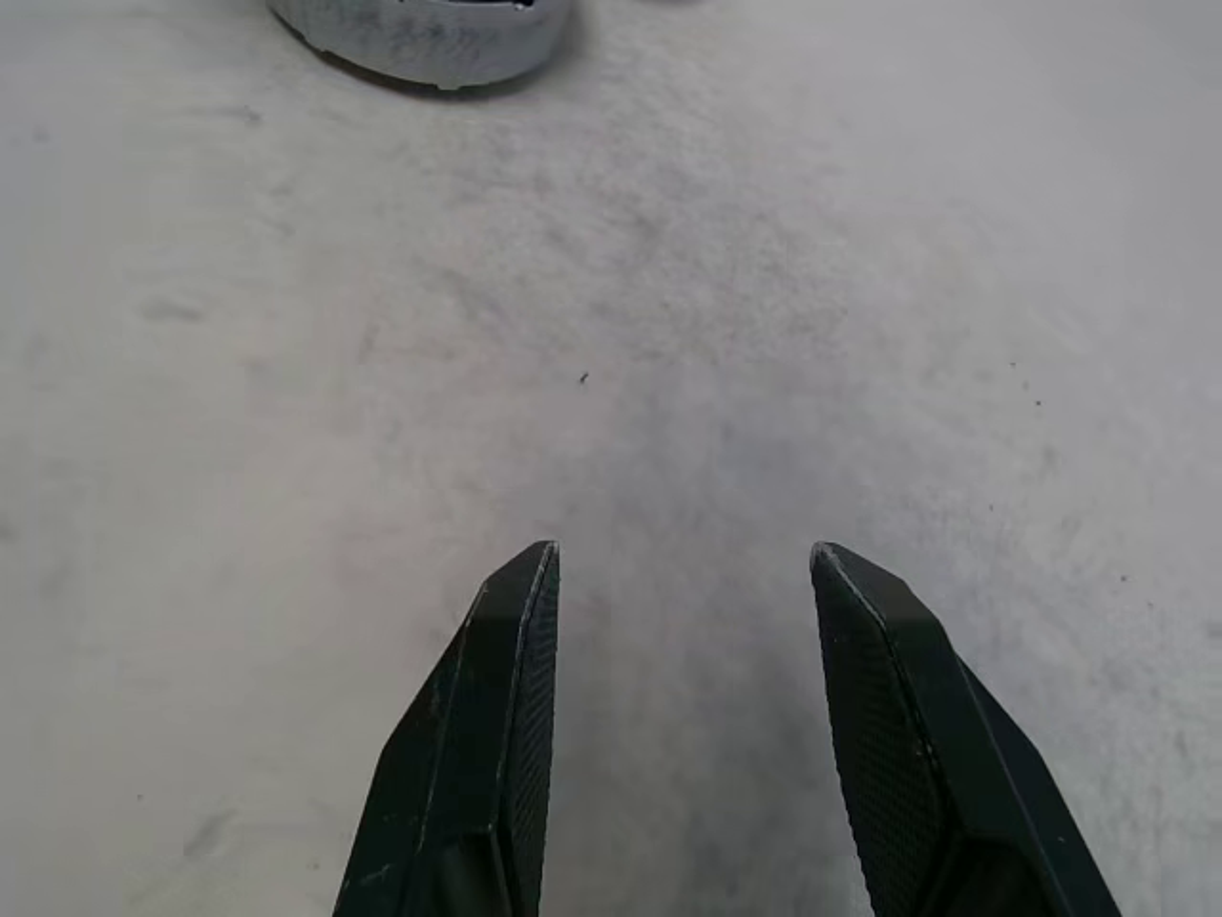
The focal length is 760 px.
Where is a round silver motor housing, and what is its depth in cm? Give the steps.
Position in the image: (434, 42)
Endpoints: (310, 44), (556, 44)
Apparent size = 556 - 310 = 246 px
Actual size ≈ 6.4 cm
Depth = focal length * actual size / apparent size = 760 * 6.4 / 246 = 19.8 cm
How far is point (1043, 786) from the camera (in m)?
0.064
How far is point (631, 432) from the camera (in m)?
0.163
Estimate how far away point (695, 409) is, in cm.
17.2
